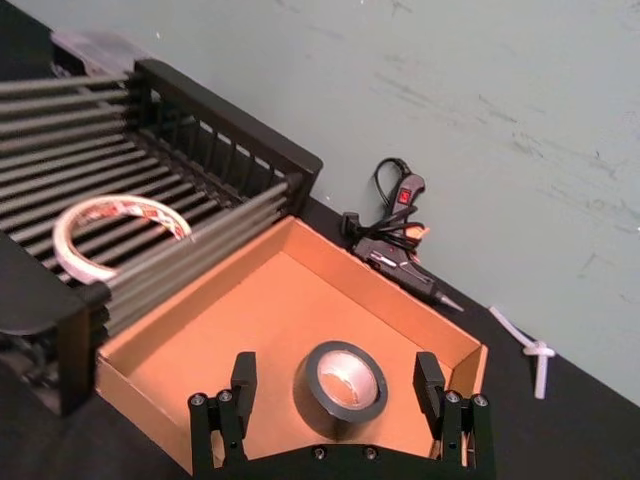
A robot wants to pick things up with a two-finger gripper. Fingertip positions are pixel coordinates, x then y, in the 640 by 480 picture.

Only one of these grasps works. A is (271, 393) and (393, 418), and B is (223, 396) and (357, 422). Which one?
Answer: A

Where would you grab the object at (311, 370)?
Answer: [[289, 358], [383, 435]]

